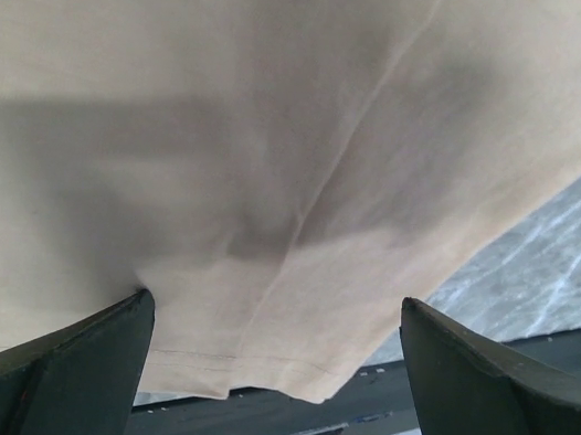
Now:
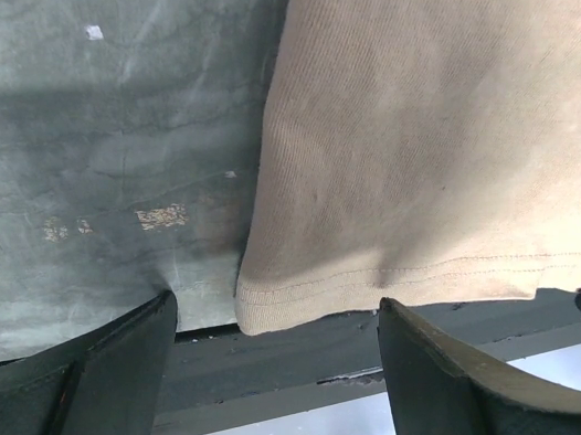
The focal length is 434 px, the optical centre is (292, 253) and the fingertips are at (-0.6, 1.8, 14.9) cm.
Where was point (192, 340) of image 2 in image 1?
[148, 411]
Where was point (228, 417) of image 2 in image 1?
out of view
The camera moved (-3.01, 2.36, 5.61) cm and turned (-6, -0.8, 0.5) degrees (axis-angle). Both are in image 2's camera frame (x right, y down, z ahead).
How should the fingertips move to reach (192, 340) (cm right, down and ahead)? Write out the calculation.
Same point in image 1: (148, 411)
Lens distortion: small
Without the rotation = (148, 411) rotated by (6, 0.8, -0.5) degrees = (160, 362)
Parallax in x = 160 − 192 = -32 px
Pixels from centre = 160 − 292 = -132 px
Depth = (focal length × move right − pixels from centre × move ahead) / parallax = (434 × (-3.01) − (-132) × 5.61) / (-32) = (-1306.34 − (-740.52)) / (-32) = -565.82 / (-32) = 17.7 cm
Right of the camera = (x − centre x) × depth / focal length = (192 − 292) × 17.7 / 434 = -4.1 cm
Down from the camera = (y − centre y) × depth / focal length = (340 − 253) × 17.7 / 434 = 3.5 cm
From the fingertips = (right, down, depth) − fingertips = (-4.1, 3.5, 17.7) − (-0.6, 1.8, 14.9) = (-3.5, 1.7, 2.8) cm
Between the fingers? no
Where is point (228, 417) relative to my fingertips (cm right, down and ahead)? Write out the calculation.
Same point in image 1: out of view, so can't triangulate
Depth by eye ≈ 24.9 cm
Right of the camera = (x − centre x) × depth / focal length = (228 − 292) × 24.9 / 434 = -3.7 cm
Down from the camera = (y − centre y) × depth / focal length = (417 − 253) × 24.9 / 434 = 9.4 cm
From the fingertips = (right, down, depth) − fingertips = (-3.7, 9.4, 24.9) − (-0.6, 1.8, 14.9) = (-3.1, 7.6, 10.0) cm
Between the fingers? no
